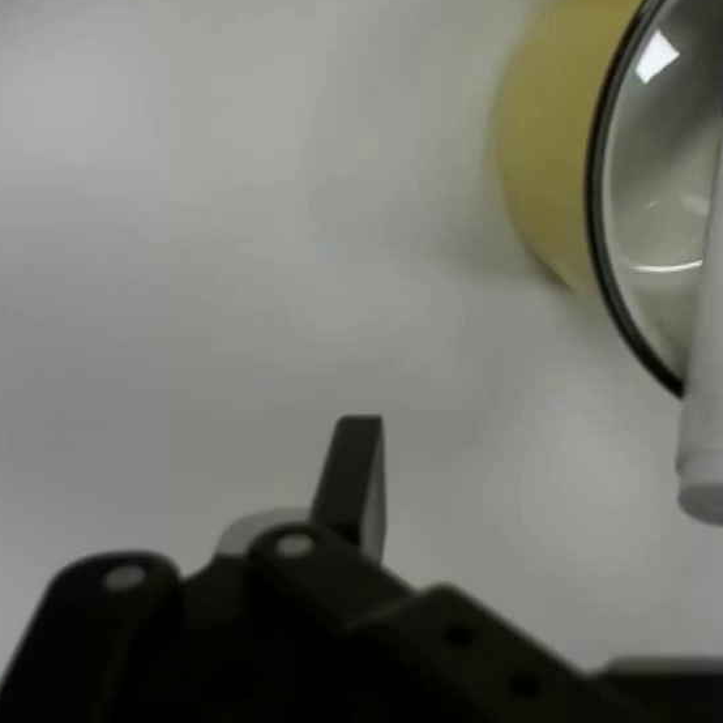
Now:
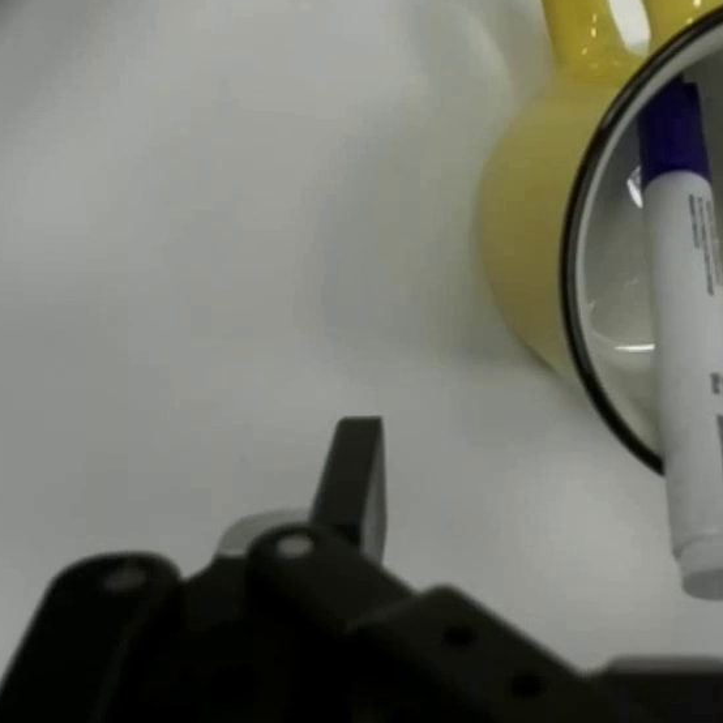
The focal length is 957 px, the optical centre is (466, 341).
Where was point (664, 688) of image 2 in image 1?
on the gripper
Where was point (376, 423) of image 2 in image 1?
on the gripper
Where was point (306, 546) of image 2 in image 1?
on the gripper
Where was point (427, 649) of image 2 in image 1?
on the gripper
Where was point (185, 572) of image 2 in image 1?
on the gripper
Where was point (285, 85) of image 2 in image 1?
out of view
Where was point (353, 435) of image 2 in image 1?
on the gripper
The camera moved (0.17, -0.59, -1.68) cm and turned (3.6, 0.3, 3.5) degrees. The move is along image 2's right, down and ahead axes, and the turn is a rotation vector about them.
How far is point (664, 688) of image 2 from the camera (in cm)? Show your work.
Match in image 1: it moves with the camera, so can't triangulate
Estimated depth ~ 9.3 cm
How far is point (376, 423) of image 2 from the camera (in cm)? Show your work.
Match in image 1: it moves with the camera, so can't triangulate
Estimated depth ~ 15.2 cm
